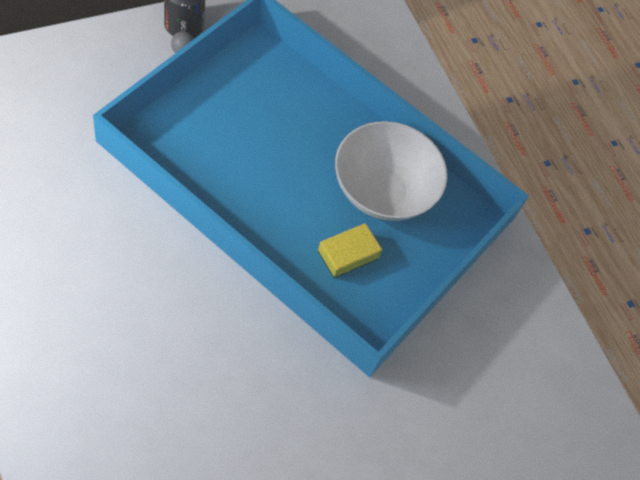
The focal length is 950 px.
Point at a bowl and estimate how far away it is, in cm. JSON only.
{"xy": [390, 170], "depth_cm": 163.9}
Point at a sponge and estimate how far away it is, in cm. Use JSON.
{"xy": [349, 250], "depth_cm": 151.8}
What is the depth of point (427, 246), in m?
1.582
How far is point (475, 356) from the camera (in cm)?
150.2
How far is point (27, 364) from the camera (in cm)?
139.2
